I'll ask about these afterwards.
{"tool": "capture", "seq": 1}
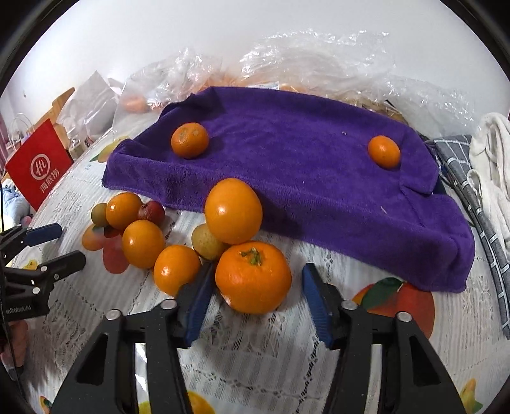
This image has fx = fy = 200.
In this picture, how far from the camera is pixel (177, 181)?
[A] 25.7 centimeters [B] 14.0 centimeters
B
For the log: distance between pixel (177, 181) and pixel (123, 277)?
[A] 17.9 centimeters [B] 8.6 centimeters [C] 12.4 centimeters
B
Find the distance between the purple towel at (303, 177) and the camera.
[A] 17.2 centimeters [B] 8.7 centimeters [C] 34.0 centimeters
A
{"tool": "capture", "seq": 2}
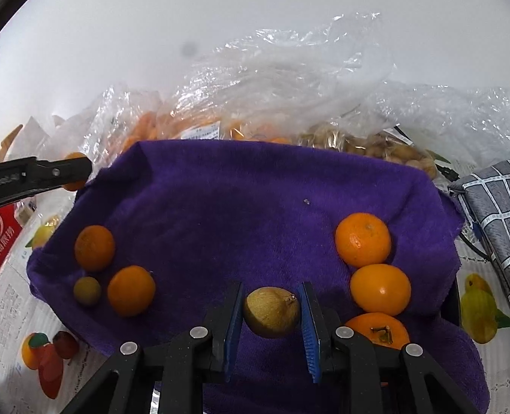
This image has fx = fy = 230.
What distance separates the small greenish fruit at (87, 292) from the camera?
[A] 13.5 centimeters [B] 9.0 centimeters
A
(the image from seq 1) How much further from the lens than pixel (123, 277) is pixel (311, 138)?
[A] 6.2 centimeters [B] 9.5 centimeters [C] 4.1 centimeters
B
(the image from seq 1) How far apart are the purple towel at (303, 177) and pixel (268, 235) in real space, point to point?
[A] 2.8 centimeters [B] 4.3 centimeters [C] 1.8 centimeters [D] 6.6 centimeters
D
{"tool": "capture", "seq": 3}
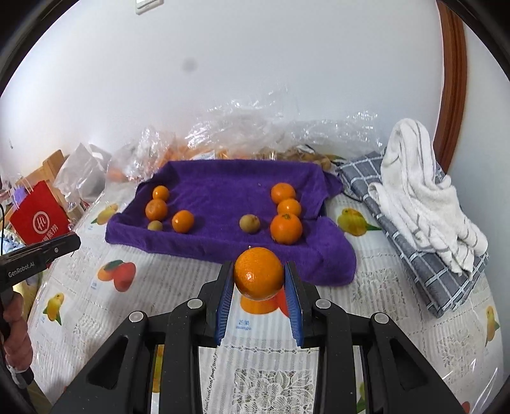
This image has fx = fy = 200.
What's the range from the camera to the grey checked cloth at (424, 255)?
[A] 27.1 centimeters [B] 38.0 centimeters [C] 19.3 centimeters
C
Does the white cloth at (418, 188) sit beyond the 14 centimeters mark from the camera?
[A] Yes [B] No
A
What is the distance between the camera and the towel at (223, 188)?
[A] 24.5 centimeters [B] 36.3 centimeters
B
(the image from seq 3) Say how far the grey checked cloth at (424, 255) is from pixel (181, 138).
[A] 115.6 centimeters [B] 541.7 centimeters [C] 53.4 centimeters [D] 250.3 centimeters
C
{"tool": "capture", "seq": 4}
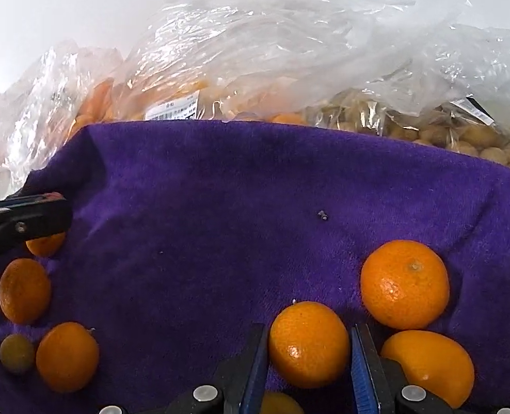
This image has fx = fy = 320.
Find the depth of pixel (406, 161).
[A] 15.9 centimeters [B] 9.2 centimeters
A
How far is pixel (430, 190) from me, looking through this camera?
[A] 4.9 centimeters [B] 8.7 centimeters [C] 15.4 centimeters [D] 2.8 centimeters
C
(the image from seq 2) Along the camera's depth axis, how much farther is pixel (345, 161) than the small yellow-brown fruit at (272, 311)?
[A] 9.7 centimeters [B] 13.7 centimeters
A
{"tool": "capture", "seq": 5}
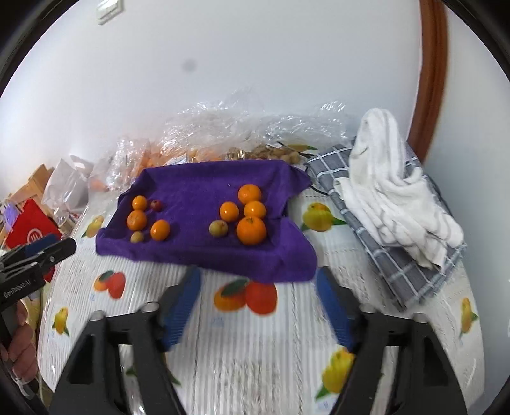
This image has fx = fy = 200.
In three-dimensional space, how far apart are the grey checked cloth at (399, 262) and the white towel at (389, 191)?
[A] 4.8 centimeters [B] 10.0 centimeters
B
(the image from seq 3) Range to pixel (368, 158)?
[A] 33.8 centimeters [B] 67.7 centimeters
A
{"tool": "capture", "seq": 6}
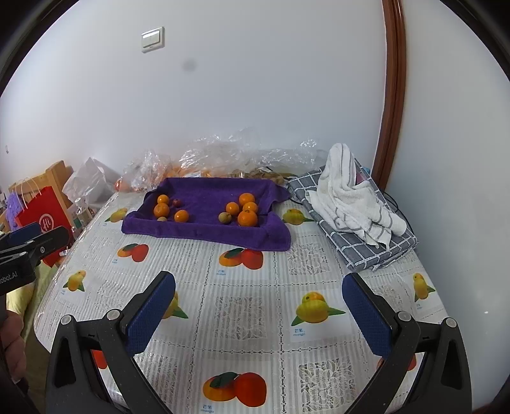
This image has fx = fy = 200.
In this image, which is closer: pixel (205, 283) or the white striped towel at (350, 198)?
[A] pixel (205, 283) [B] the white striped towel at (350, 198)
A
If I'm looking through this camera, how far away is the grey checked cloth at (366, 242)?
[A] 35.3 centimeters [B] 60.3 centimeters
A
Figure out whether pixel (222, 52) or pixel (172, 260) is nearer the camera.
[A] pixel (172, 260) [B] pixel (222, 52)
A
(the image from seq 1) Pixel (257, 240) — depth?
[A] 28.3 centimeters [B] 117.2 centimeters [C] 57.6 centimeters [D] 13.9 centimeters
D
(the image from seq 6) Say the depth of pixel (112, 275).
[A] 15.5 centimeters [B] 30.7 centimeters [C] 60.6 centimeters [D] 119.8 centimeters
B
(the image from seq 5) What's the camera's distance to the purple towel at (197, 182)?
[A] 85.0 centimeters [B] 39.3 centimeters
B
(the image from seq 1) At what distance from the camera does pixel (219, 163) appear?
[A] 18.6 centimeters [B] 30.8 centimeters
A
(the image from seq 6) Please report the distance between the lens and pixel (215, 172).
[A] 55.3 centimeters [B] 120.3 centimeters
A
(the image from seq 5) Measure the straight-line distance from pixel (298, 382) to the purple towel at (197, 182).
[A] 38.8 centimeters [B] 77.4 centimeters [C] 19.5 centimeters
A
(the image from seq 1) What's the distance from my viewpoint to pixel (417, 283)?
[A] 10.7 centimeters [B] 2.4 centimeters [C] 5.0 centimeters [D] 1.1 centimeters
A
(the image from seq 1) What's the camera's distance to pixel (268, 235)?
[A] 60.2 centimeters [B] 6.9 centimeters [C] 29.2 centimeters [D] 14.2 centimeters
D
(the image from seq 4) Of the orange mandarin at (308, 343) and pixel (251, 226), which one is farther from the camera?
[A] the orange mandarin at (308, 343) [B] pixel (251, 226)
B
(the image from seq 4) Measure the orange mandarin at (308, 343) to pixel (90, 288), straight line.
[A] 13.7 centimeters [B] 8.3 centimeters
A
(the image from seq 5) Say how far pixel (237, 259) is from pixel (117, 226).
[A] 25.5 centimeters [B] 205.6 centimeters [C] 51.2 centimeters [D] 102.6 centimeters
A
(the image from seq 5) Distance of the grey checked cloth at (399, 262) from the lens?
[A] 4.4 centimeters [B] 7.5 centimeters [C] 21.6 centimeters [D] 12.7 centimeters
C
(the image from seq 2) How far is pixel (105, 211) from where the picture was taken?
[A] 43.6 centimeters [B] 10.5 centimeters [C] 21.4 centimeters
C
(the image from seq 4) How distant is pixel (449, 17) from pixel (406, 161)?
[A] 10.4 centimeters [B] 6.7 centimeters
A
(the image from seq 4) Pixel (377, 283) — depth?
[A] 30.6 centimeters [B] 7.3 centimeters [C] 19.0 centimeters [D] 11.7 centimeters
D
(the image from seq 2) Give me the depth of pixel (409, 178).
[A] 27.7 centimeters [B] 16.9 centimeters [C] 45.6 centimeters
B
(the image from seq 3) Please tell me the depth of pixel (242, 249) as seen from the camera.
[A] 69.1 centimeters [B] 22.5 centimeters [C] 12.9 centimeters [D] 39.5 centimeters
B
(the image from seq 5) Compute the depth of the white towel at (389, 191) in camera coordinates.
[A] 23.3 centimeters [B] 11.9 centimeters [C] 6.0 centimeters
A
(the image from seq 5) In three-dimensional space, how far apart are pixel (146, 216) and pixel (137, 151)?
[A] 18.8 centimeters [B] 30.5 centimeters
A
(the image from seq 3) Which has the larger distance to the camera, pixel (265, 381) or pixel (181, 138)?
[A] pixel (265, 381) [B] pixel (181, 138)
B
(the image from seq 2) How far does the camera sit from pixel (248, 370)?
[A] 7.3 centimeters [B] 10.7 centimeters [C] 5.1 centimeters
B
